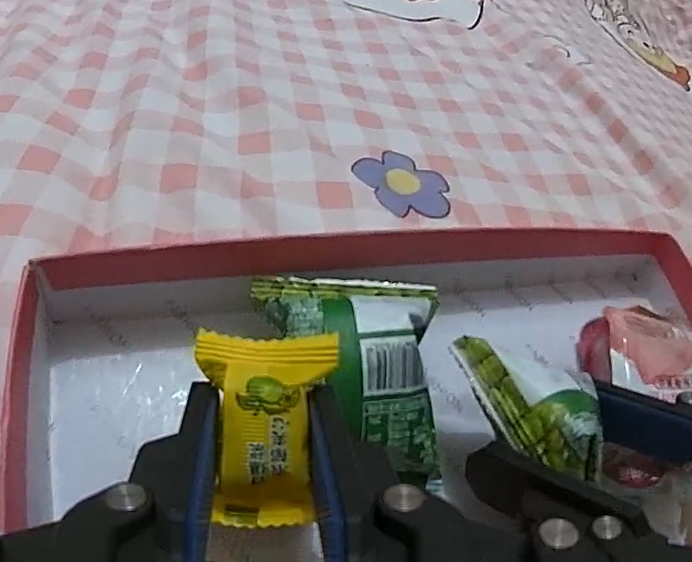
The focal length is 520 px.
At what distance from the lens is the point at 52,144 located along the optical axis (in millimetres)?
189

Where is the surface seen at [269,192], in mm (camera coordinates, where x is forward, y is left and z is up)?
(216, 32, 38)

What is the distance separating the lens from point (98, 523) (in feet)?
0.220

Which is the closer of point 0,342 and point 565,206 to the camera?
point 0,342

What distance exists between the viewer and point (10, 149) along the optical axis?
17.4 cm

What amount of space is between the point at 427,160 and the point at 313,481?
0.206 metres

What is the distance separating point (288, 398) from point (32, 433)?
7.0cm

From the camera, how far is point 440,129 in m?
0.310

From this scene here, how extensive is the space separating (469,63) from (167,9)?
9.81 inches

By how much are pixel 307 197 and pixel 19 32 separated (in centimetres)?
24.0

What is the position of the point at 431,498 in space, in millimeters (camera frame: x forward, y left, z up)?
(82, -16, -37)

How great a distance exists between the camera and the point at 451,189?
0.850 ft

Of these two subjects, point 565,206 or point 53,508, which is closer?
point 53,508

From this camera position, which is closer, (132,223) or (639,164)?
(132,223)

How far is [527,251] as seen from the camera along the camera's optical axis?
0.646 feet

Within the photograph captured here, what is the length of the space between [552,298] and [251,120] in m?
0.169

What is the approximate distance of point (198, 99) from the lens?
9.97 inches

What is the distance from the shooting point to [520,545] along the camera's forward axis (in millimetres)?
74

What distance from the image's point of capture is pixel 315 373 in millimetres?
111

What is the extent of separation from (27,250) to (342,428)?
0.124 meters

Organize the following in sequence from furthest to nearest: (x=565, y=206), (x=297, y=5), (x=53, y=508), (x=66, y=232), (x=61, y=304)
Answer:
(x=297, y=5), (x=565, y=206), (x=66, y=232), (x=61, y=304), (x=53, y=508)

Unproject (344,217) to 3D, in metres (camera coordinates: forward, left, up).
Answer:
(0.217, 0.000, 0.027)

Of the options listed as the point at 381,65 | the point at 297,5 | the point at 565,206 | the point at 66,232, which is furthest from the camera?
the point at 297,5
